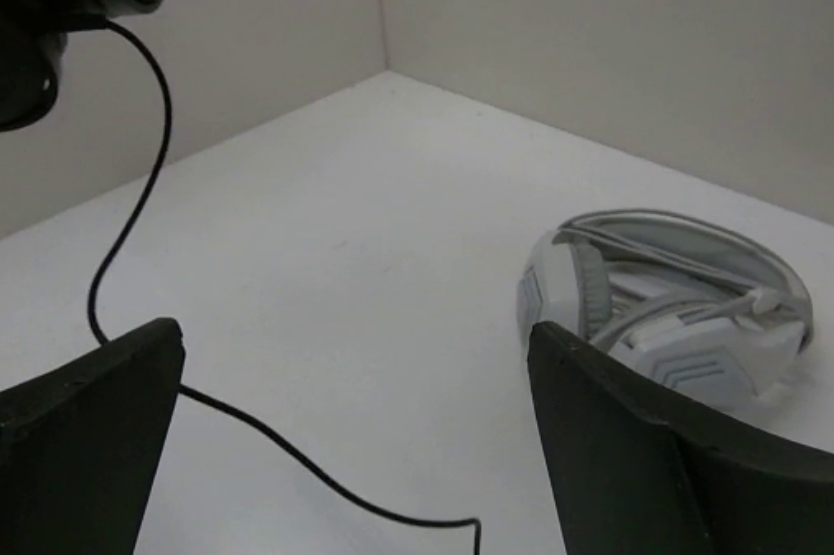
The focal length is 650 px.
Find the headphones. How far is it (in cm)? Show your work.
Position in the image: (679, 297)
Endpoints: (532, 251), (802, 347)
Span in the image = √((802 − 532)² + (347 − 251)²) = 287 px
True span ≈ 18.0 cm
Distance from the camera = focal length × true span ÷ span in the image = 650 × 18.0 ÷ 287 = 40.8 cm
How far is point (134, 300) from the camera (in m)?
0.605
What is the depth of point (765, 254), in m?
0.482
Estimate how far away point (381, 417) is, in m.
0.465
